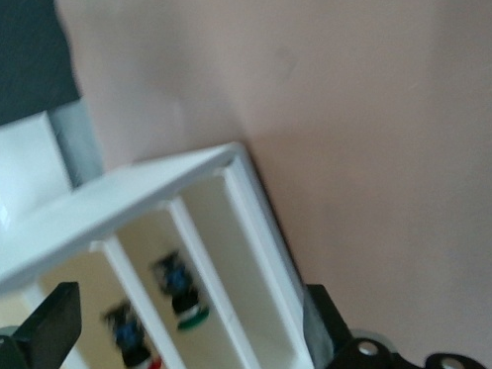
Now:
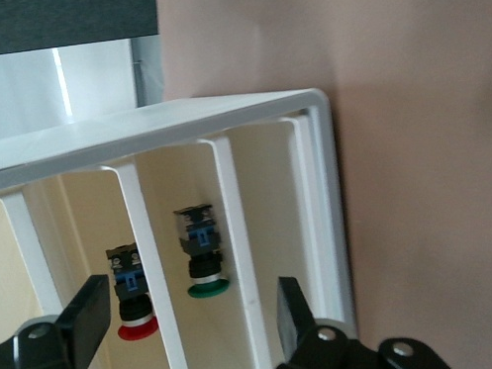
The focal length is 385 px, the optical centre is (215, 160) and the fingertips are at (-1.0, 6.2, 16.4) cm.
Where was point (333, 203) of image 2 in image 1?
[270, 225]
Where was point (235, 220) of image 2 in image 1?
[200, 257]
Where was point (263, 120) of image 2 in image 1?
[203, 175]
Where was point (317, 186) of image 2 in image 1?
[255, 215]
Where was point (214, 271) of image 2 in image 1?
[192, 304]
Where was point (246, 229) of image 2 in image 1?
[211, 262]
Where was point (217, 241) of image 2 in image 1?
[189, 279]
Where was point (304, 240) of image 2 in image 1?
[257, 260]
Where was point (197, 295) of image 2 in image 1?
[186, 328]
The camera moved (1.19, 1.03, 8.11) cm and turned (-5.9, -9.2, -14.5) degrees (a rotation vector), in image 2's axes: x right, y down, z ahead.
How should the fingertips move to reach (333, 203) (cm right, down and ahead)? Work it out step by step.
In image 1: (270, 225)
Lens distortion: small
With the camera's turn undone = (270, 225) rotated by (5.9, 9.2, 14.5) degrees = (320, 206)
Disparity in x = 320 - 333 = -13 px
Pixels from centre = 320 - 215 = 105 px
Depth = (focal length * move right - pixels from centre * move ahead) / disparity = (385 * 1.19 - 105 * 8.11) / (-13) = (458.15 - 851.55) / (-13) = -393.4 / (-13) = 30.3 cm
Right of the camera = (x - centre x) * depth / focal length = (333 - 215) * 30.3 / 385 = 9.3 cm
Down from the camera = (y - centre y) * depth / focal length = (203 - 160) * 30.3 / 385 = 3.4 cm
From the fingertips = (right, down, depth) - fingertips = (9.3, 3.4, 30.3) - (-1.0, 6.2, 16.4) = (10.3, -2.8, 13.9) cm
Is that point where the fingertips would close? no
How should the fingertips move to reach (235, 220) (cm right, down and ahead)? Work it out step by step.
In image 1: (200, 257)
Lens distortion: small
With the camera's turn undone = (200, 257) rotated by (5.9, 9.2, 14.5) degrees = (243, 217)
Disparity in x = 243 - 235 = 8 px, too small to triangulate
Depth by eye: about 27.9 cm
Right of the camera = (x - centre x) * depth / focal length = (235 - 215) * 27.9 / 385 = 1.4 cm
Down from the camera = (y - centre y) * depth / focal length = (220 - 160) * 27.9 / 385 = 4.3 cm
From the fingertips = (right, down, depth) - fingertips = (1.4, 4.3, 27.9) - (-1.0, 6.2, 16.4) = (2.4, -1.9, 11.5) cm
Is that point where the fingertips would close? no
